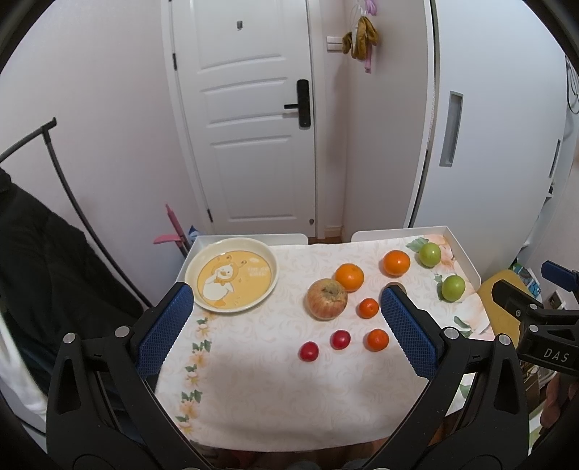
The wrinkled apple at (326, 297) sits 33.7 cm from the camera.
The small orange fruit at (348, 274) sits 39.0 cm from the camera.
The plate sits 45.3 cm from the camera.
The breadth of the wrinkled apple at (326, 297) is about 6.8 cm.
